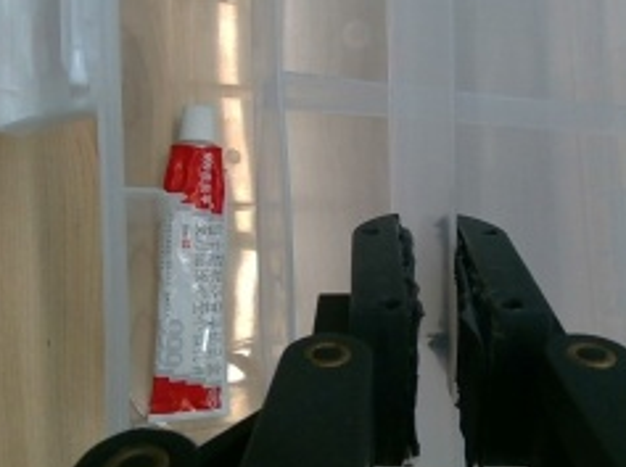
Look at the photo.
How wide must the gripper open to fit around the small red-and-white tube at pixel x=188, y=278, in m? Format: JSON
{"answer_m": 0.027}

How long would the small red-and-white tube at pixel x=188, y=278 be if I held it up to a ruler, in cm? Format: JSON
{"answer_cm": 13.2}

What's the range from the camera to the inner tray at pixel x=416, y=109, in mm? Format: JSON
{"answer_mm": 131}

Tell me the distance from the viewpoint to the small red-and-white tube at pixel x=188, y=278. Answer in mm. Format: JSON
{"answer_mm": 241}

